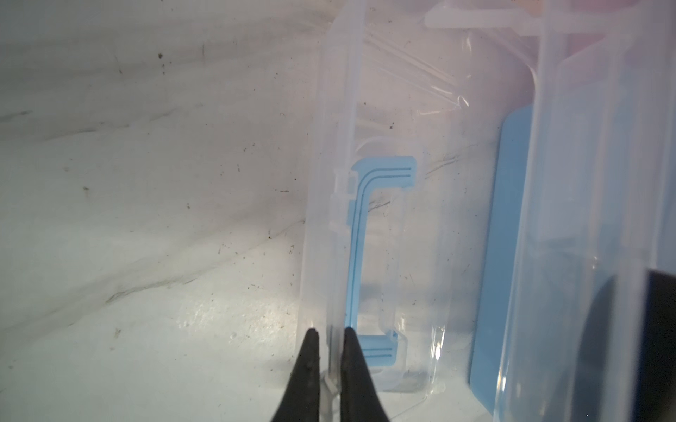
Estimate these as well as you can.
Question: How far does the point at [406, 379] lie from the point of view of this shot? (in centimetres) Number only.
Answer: 20.5

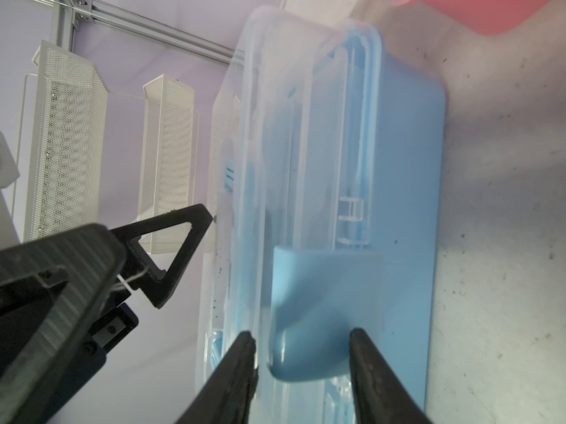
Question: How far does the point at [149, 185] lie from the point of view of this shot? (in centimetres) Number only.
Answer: 56.1

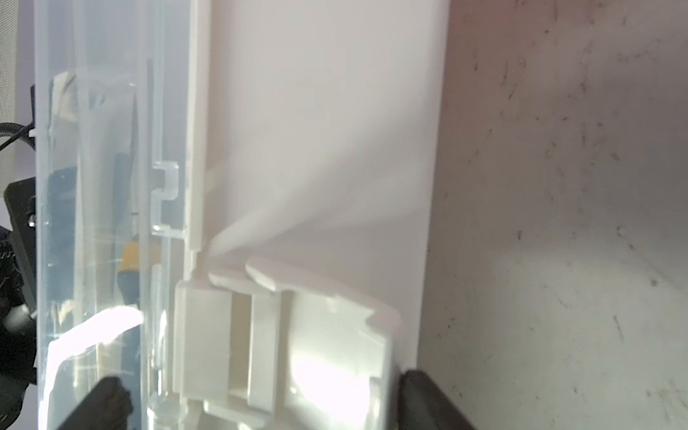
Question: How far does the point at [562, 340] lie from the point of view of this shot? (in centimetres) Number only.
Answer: 16.5

